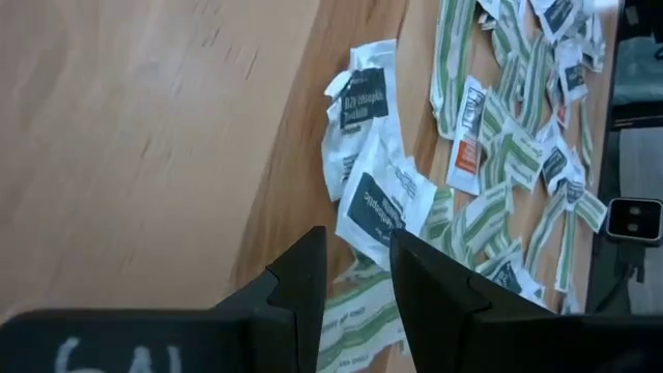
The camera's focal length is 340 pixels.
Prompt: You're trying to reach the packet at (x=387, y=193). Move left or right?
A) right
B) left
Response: A

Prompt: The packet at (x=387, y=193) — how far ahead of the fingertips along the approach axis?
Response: 3 cm.

